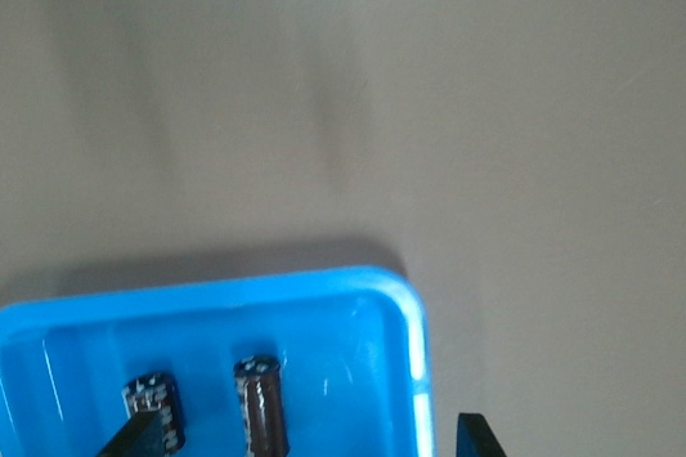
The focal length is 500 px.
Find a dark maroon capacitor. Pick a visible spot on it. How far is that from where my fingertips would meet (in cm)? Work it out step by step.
Where the fingertips would meet: at (309, 440), depth ≈ 16.4 cm
Dark maroon capacitor: at (258, 371), depth ≈ 29.9 cm
Forward = object depth − fingertip depth = 29.9 − 16.4 = 13.5 cm
Right of the fingertips ≈ -4.0 cm
Down from the fingertips ≈ 1.0 cm
Total distance = √(forward² + right² + down²) = √(13.5² + (-4.0)² + 1.0²) = 14.1 cm
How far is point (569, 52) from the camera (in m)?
0.287
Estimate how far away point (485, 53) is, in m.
0.287
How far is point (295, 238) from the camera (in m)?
0.308
